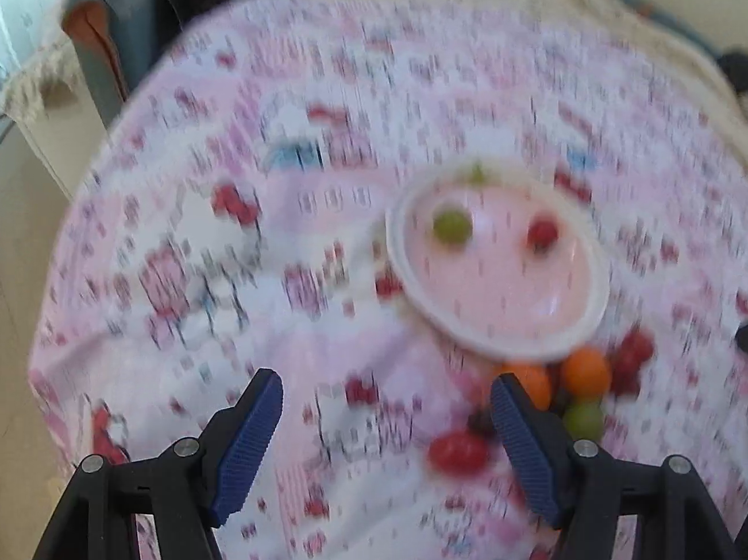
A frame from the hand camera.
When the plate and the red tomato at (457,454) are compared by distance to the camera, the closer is the red tomato.
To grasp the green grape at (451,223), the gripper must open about 3cm.
